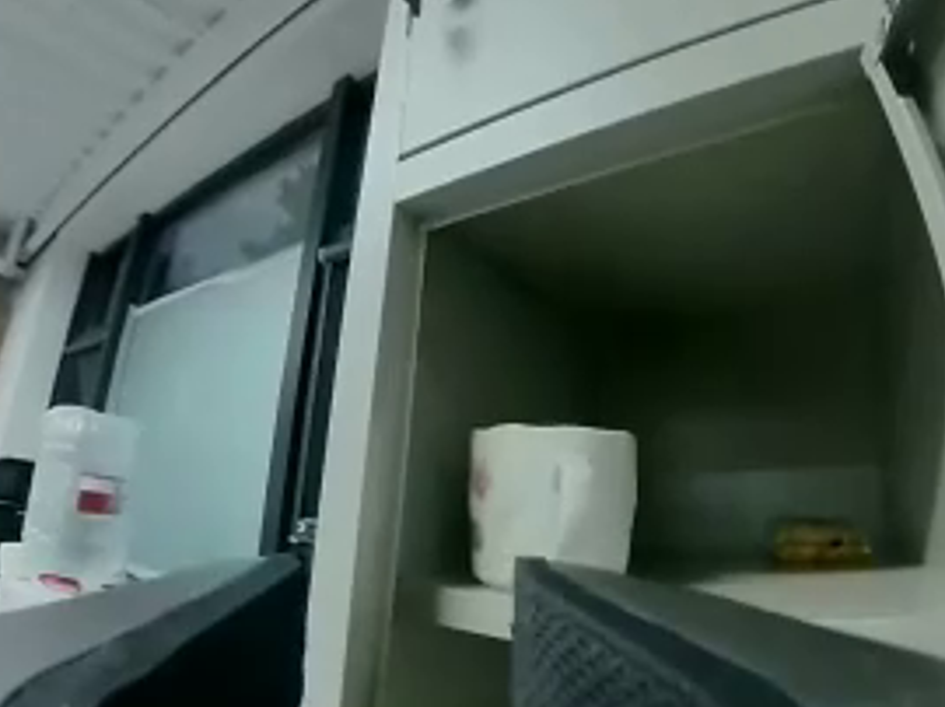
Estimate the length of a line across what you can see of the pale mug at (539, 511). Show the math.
Physical size ≈ 8.9 cm
Opposite edges: (470, 511), (635, 511)
Size in the image = 635 − 470 = 165 px
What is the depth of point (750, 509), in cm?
43.9
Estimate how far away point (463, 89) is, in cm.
30.0
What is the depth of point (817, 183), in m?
0.273
